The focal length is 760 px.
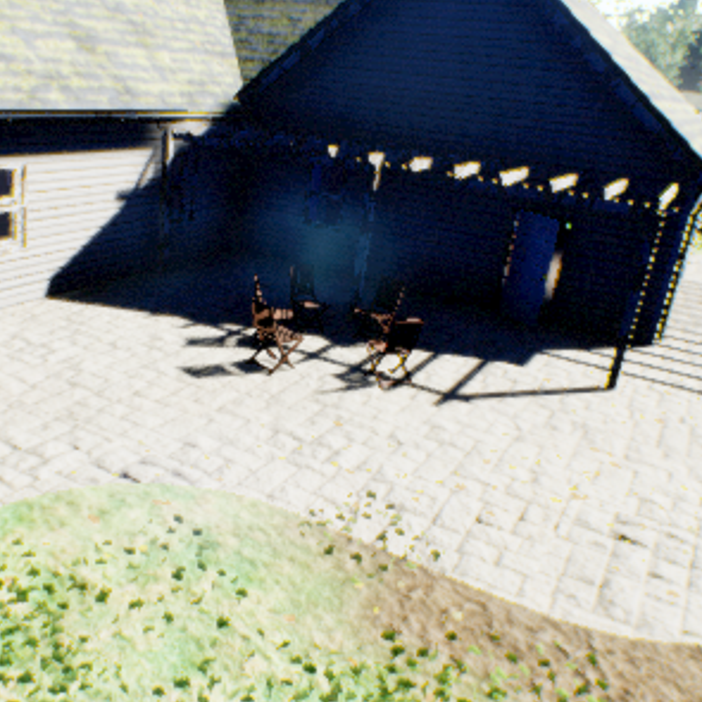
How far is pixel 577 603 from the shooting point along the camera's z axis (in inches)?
298

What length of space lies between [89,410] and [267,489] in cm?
292

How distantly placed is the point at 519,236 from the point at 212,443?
935 centimetres

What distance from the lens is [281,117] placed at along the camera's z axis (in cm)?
1809

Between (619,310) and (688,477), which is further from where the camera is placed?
(619,310)

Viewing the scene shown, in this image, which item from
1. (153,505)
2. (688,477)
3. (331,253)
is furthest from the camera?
(331,253)

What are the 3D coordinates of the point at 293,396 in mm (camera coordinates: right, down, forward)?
(-894, 667, 11249)

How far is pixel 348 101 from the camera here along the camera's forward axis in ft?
56.7

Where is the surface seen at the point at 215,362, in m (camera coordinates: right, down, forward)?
(-2.22, 0.19, 12.06)

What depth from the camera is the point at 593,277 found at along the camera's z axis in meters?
16.1

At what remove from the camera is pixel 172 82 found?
53.4ft

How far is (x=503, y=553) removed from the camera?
8.18 metres

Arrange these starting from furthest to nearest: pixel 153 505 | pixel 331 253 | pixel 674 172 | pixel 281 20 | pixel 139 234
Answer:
pixel 281 20, pixel 331 253, pixel 139 234, pixel 674 172, pixel 153 505

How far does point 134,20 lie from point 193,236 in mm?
4989

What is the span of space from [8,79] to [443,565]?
10.5 meters

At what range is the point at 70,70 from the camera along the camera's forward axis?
1377 centimetres

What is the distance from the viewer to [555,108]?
15543 millimetres

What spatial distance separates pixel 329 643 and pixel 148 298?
9784mm

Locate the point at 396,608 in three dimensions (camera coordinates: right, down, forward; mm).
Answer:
(380, 2357, 7065)

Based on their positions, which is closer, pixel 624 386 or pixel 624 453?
pixel 624 453

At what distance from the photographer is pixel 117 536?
7.39m

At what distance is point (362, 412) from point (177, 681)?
18.9 ft

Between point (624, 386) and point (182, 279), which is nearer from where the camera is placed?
point (624, 386)
